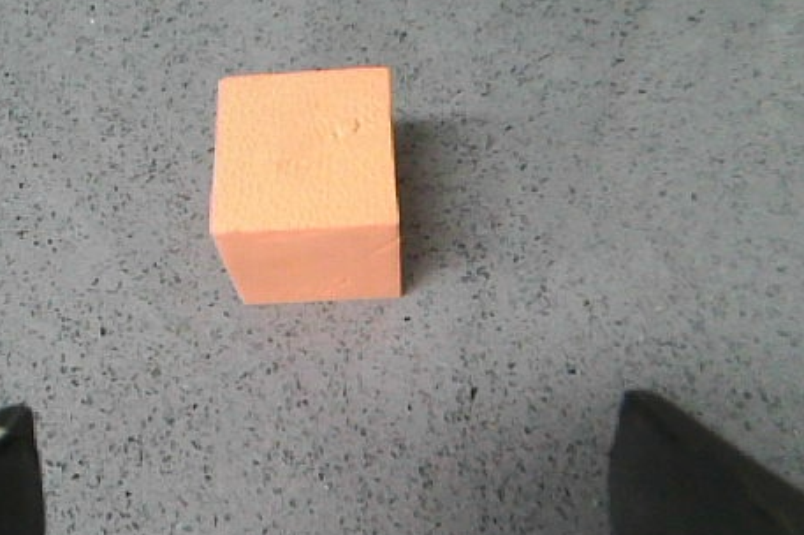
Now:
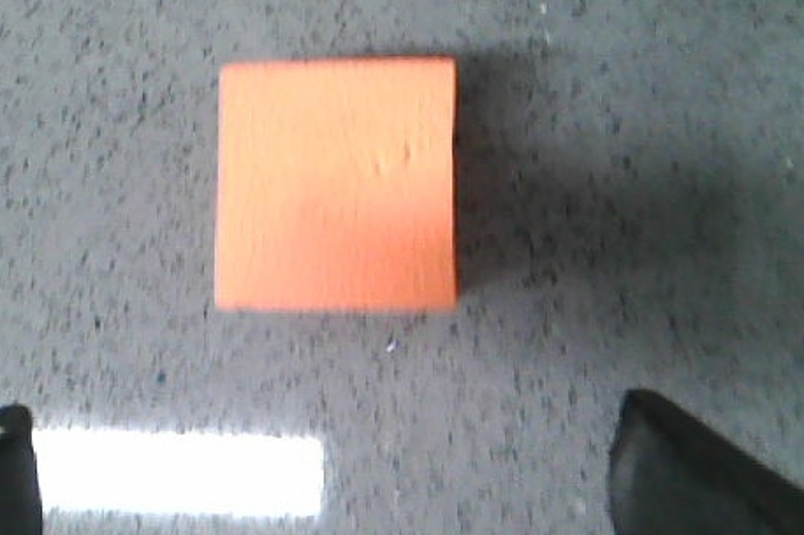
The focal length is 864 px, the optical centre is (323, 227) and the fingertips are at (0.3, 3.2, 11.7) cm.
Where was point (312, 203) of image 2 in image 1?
[286, 159]
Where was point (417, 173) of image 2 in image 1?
[365, 137]
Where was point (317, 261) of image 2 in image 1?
[291, 197]
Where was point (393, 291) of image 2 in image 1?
[349, 213]
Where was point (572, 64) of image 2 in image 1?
[485, 125]
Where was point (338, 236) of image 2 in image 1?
[306, 180]
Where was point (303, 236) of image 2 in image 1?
[279, 183]
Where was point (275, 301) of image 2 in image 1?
[258, 224]
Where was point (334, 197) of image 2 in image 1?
[303, 155]
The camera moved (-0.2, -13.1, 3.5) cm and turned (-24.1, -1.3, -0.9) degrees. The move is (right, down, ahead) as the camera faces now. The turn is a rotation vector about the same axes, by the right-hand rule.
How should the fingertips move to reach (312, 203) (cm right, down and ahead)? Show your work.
In image 1: (286, 159)
Lens distortion: small
Without the rotation = (286, 159) rotated by (24.1, 1.3, 0.9) degrees = (307, -244)
Disparity in y = -244 - 203 = -447 px
Pixels from centre = -244 - 227 = -471 px
Depth = (focal length * move down - pixels from centre * move ahead) / disparity = (864 * (-13.1) - (-471) * 3.5) / (-447) = (-11318.4 - (-1648.5)) / (-447) = -9669.9 / (-447) = 21.6 cm
Right of the camera = (x - centre x) * depth / focal length = (312 - 323) * 21.6 / 864 = -0.3 cm
Down from the camera = (y - centre y) * depth / focal length = (203 - 227) * 21.6 / 864 = -0.6 cm
From the fingertips = (right, down, depth) - fingertips = (-0.3, -0.6, 21.6) - (0.3, 3.2, 11.7) = (-0.6, -3.8, 9.9) cm
Would the fingertips close on that exact spot? no
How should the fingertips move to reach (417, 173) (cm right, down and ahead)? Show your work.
In image 1: (365, 137)
Lens distortion: small
Without the rotation = (365, 137) rotated by (24.1, 1.3, 0.9) degrees = (398, -272)
Disparity in y = -272 - 173 = -445 px
Pixels from centre = -272 - 227 = -499 px
Depth = (focal length * move down - pixels from centre * move ahead) / disparity = (864 * (-13.1) - (-499) * 3.5) / (-445) = (-11318.4 - (-1746.5)) / (-445) = -9571.9 / (-445) = 21.5 cm
Right of the camera = (x - centre x) * depth / focal length = (417 - 323) * 21.5 / 864 = 2.3 cm
Down from the camera = (y - centre y) * depth / focal length = (173 - 227) * 21.5 / 864 = -1.3 cm
From the fingertips = (right, down, depth) - fingertips = (2.3, -1.3, 21.5) - (0.3, 3.2, 11.7) = (2.0, -4.5, 9.8) cm
Would the fingertips close on that exact spot? no
